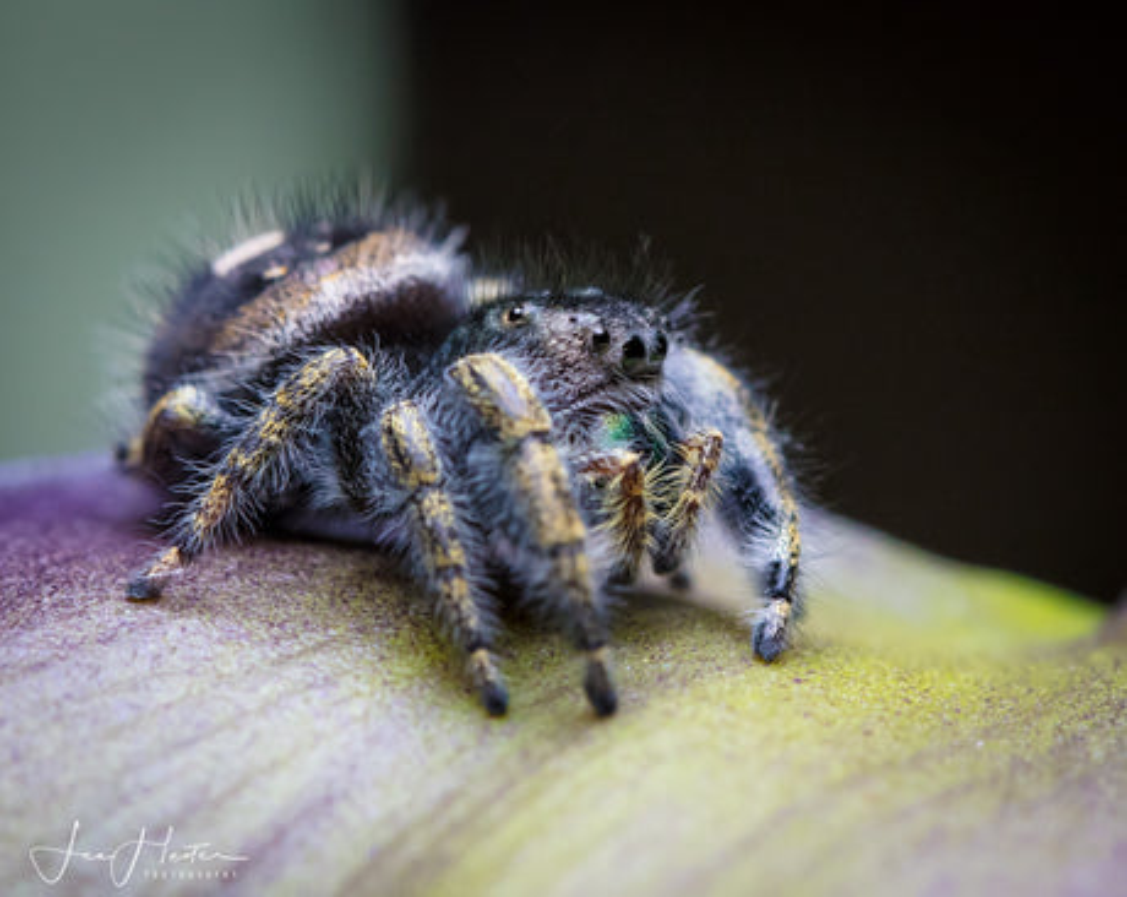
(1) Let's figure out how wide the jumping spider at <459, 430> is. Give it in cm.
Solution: 0.8
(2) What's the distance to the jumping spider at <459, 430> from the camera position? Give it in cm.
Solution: 3.1
